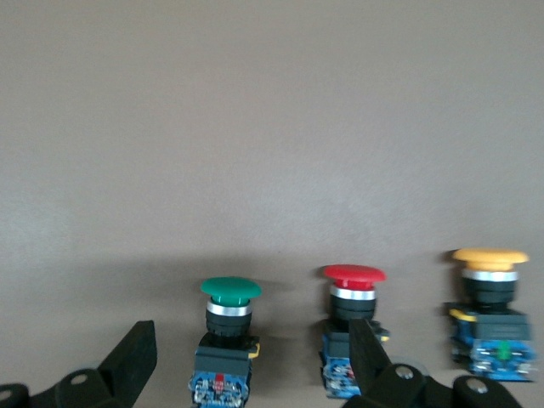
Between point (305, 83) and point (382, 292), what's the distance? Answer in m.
0.157 m.
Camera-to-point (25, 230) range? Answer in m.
0.231 m.
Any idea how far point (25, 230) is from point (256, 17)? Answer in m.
0.228 m.
